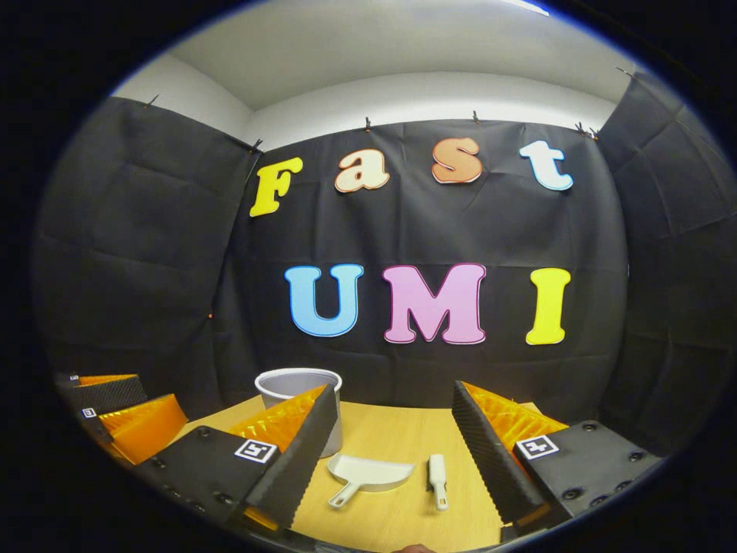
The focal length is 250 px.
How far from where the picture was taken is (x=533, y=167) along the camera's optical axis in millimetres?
699

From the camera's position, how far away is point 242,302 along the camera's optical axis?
1.01 meters

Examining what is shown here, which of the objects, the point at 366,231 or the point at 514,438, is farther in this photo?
the point at 366,231

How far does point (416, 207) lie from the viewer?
829mm

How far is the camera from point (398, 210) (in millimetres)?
847

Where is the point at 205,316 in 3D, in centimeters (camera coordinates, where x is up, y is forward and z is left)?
(-17.8, 84.8, 68.3)

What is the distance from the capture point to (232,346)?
94.0cm

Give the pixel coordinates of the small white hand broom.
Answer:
[437, 478]

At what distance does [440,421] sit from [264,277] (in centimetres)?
93.7

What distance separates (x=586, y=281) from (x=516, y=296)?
308 mm

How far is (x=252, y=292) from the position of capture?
3.259 feet

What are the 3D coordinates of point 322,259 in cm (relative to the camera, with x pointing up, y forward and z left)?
(7.3, 90.5, 17.4)

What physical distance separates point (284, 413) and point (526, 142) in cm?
115.1

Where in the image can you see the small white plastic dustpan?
(367, 475)

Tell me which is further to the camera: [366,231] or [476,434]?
[366,231]

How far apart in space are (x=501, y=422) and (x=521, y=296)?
2.545 feet

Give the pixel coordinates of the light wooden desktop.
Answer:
(404,522)

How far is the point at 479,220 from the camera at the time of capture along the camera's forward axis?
76.1 cm

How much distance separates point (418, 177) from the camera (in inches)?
33.01

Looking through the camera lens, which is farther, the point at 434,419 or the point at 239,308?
the point at 239,308
